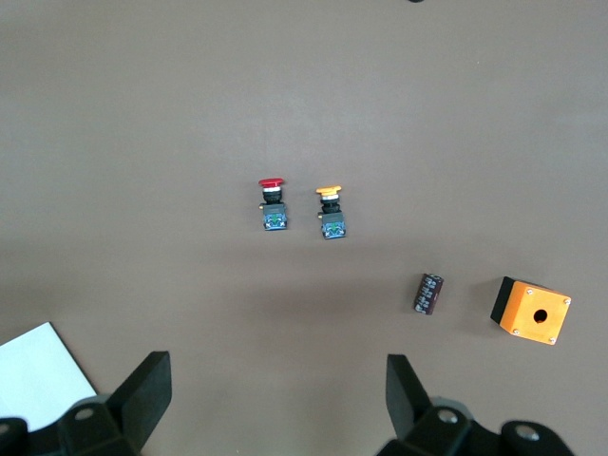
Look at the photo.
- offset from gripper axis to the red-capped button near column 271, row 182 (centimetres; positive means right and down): -3.8, -8.4
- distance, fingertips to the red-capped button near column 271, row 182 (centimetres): 41.4
